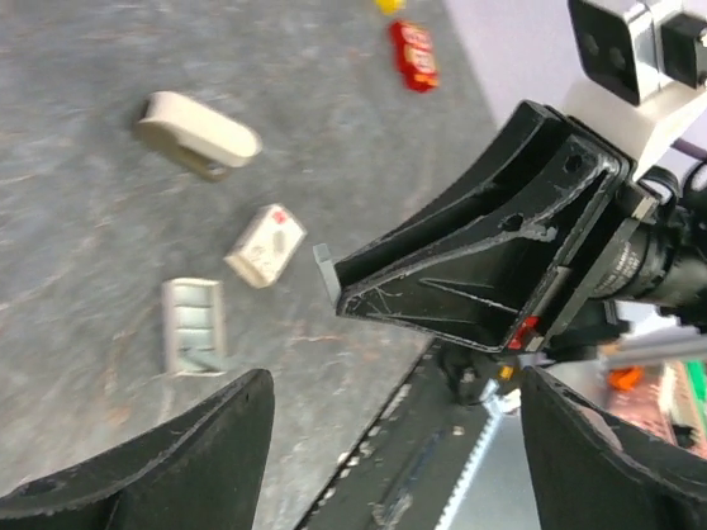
gripper aperture needed for the tan stapler at pixel (180, 127)?
[a] 2.0 cm
[b] 4.0 cm
Answer: b
Need depth of the tan stapler at pixel (180, 127) from the camera.
[a] 31.8 cm
[b] 44.8 cm
[c] 16.0 cm
[d] 22.6 cm
Answer: a
